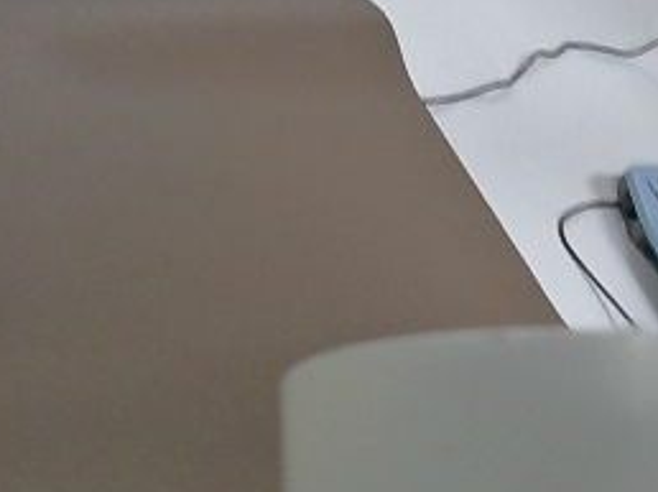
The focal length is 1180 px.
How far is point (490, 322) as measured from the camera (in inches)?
24.55

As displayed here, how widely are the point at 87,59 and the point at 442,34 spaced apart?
468 mm

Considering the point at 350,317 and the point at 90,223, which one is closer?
the point at 90,223

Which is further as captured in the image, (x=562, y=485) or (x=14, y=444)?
(x=14, y=444)

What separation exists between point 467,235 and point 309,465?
547mm

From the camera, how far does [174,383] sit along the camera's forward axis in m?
0.50

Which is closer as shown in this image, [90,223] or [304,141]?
[90,223]

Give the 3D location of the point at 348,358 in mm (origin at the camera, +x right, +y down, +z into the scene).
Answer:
(2, 11, 118)

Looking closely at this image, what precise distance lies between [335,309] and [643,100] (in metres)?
0.65

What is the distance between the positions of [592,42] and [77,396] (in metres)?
0.81

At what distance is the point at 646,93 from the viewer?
112.8cm

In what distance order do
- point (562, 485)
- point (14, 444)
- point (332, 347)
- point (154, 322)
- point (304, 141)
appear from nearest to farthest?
point (562, 485) → point (14, 444) → point (154, 322) → point (332, 347) → point (304, 141)

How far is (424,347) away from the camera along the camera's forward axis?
11.1cm

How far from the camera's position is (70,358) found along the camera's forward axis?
1.578ft

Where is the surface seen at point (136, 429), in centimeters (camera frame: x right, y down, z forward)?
(-7.5, 7.3, 47.3)

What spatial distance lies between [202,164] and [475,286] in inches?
6.29

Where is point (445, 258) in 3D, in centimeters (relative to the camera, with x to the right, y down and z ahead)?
(6.3, 0.7, 64.0)

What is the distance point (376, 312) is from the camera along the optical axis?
0.58 m

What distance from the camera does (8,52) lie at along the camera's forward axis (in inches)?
22.65

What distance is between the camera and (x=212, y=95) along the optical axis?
63.0 cm

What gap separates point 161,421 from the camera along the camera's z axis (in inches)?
18.96

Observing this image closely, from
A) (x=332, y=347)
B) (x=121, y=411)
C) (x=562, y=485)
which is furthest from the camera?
(x=332, y=347)

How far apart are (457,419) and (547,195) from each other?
836mm
